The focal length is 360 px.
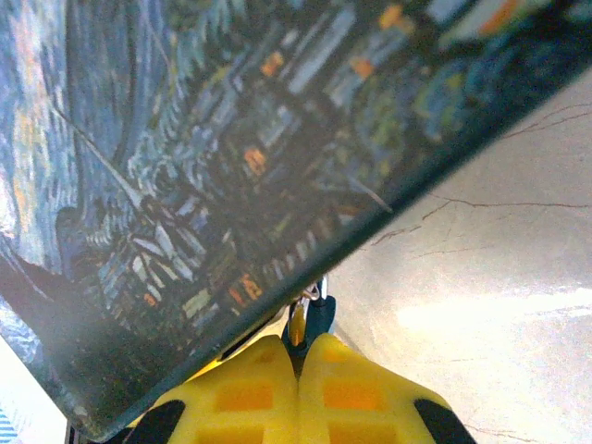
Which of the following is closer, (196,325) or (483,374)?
(196,325)

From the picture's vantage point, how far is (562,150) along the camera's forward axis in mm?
86

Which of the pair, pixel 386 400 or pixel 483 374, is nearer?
pixel 386 400

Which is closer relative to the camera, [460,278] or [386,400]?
[386,400]

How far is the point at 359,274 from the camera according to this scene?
128 mm

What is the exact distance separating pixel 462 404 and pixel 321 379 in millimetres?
84

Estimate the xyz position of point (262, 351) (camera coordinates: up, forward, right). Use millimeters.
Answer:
(-29, 82, -7)

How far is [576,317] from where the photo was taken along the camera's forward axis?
9.7cm

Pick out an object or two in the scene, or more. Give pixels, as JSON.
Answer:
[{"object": "padlock", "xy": [321, 314]}]

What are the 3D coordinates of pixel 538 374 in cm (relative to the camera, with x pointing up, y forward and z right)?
(-4.5, 10.8, 7.4)

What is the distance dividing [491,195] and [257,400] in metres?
0.08

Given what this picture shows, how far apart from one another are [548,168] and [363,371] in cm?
6.7

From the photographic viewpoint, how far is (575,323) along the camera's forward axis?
0.320 feet

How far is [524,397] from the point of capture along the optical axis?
11.2 cm

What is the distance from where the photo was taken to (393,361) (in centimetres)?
13.4

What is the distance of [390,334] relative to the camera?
0.428ft

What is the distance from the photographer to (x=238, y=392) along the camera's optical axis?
0.07m
